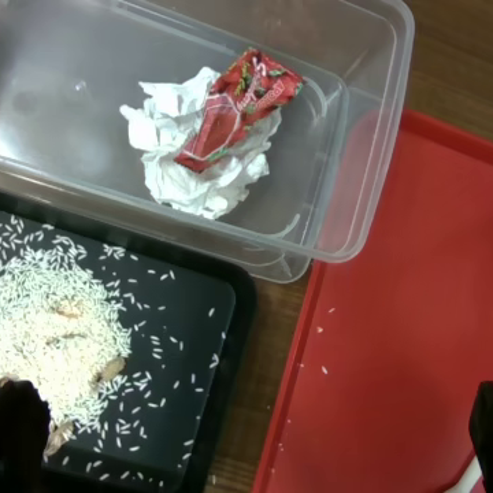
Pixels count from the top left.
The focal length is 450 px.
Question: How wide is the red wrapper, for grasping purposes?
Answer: Around 4.1 centimeters.

